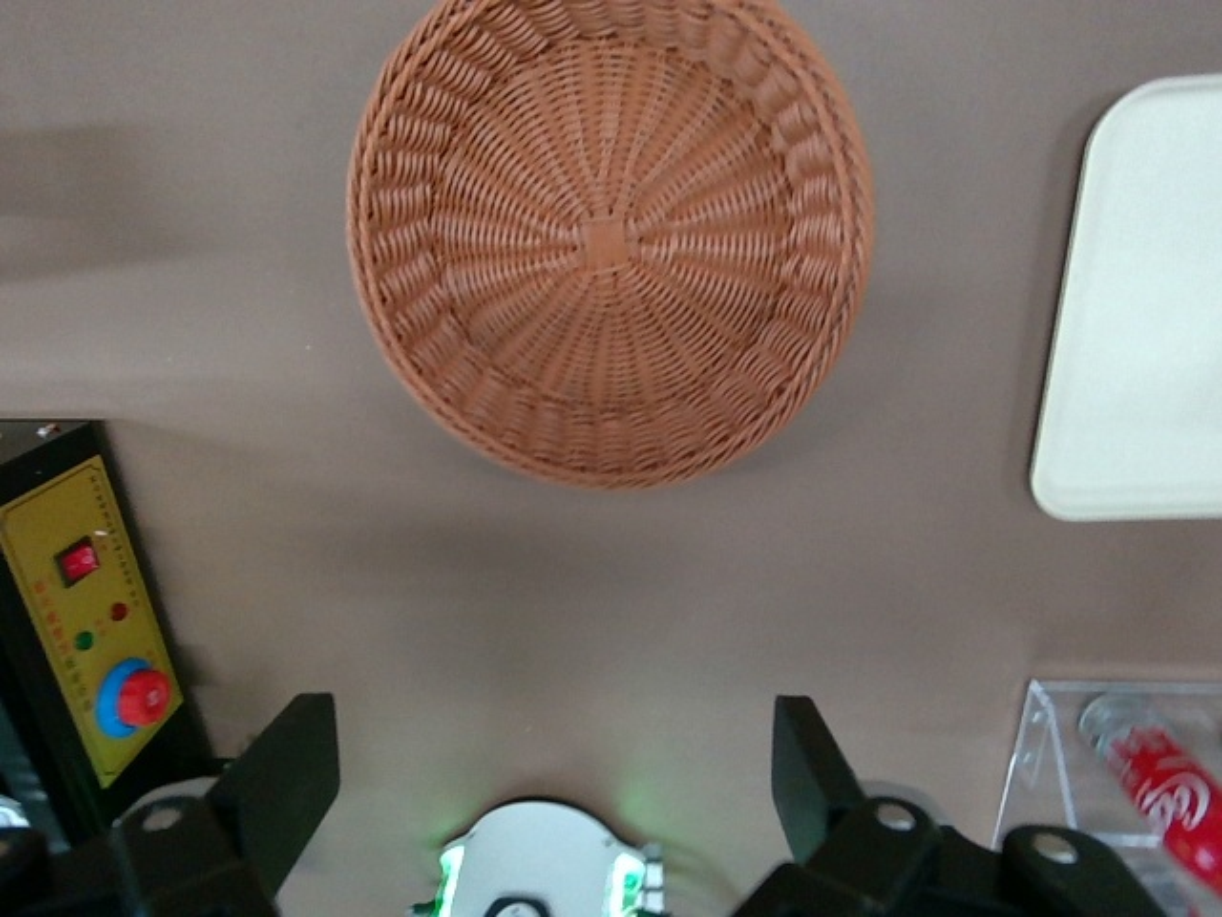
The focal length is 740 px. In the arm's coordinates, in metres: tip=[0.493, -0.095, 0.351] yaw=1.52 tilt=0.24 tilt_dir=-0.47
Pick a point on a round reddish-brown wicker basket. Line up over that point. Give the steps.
Round reddish-brown wicker basket: at (613, 209)
Going straight down, the gripper lands at: (644, 351)
Gap right in the image ≈ -0.017 m
Gap up in the image ≈ 0.087 m
Image right, in the arm's axes = (cos(yaw), sin(yaw)) = (cos(1.52), sin(1.52)) = (0.051, 0.999)
Image up, in the arm's axes = (-sin(yaw), cos(yaw)) = (-0.999, 0.051)
Move = gap right × image right + gap up × image up = -0.017 × (0.051, 0.999) + 0.087 × (-0.999, 0.051) = (-0.088, -0.013) m
New position = tip + move = (0.493, -0.095) + (-0.088, -0.013) = (0.405, -0.108) m
Distance to move = √((-0.088)² + (-0.013)²) = 0.089 m
Already lined up (within 0.02 m)? 0.089 ≥ 0.02, so no
